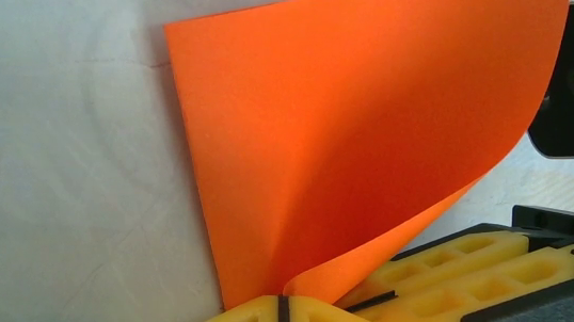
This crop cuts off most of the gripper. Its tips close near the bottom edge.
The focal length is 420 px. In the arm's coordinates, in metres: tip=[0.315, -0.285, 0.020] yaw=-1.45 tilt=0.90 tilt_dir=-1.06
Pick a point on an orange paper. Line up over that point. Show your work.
Orange paper: pixel (346, 112)
Where the gripper would land: (271, 313)
Error right in the image ≈ 0.014 m
Error up in the image ≈ 0.046 m
Image right, in the arm's axes = (cos(yaw), sin(yaw)) = (cos(-1.45), sin(-1.45)) = (0.121, -0.993)
Image up, in the arm's axes = (-sin(yaw), cos(yaw)) = (0.993, 0.121)
Move = error right · image right + error up · image up = 0.014 · (0.121, -0.993) + 0.046 · (0.993, 0.121) = (0.047, -0.008) m
Goal = tip + move = (0.315, -0.285) + (0.047, -0.008) = (0.362, -0.293) m
Length of the move = √(0.047² + (-0.008)²) = 0.048 m
Already lined up (within 0.02 m)? 0.048 ≥ 0.02, so no
